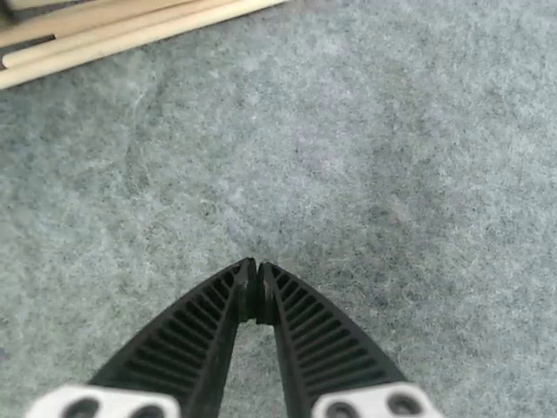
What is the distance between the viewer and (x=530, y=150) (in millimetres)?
190

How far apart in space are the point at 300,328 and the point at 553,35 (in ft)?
0.69

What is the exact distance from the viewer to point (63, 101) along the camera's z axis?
6.13 inches

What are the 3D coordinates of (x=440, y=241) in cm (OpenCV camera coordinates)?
(7.4, 1.5, 17.6)

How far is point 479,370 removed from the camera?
0.557 feet

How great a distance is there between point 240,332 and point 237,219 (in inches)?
1.78

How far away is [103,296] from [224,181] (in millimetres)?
64

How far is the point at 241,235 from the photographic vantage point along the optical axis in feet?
0.53

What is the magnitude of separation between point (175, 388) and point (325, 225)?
0.10 meters

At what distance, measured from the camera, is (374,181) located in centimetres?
17.4

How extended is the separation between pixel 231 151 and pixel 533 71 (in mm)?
158

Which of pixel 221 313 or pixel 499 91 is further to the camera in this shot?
pixel 499 91

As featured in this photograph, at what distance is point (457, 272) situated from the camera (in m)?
0.17

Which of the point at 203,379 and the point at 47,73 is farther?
the point at 47,73

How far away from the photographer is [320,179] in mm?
170

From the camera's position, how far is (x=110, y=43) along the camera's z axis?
0.523 ft

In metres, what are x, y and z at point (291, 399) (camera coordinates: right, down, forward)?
(0.004, 0.041, 0.086)

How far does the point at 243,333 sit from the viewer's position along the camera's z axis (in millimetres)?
157

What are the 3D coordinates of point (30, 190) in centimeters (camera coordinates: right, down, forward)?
(-9.2, -0.7, 14.9)

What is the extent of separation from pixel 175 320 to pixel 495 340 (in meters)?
0.14

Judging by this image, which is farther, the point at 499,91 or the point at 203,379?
the point at 499,91
